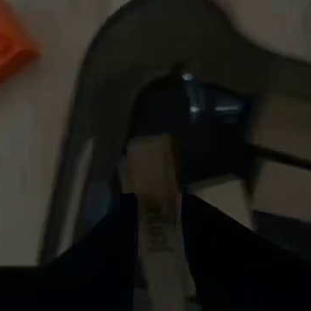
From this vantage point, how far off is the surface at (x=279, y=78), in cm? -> 14.2 centimeters.
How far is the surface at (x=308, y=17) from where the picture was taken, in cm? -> 13.9 centimeters.
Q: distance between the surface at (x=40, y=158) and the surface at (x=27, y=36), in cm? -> 6.2 centimeters.
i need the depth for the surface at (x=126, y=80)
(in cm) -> 14.0 centimeters.
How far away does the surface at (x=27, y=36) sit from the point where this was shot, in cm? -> 13.1 centimeters.
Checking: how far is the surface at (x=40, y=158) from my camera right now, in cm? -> 14.8 centimeters.
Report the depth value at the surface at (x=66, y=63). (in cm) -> 13.9 centimeters.
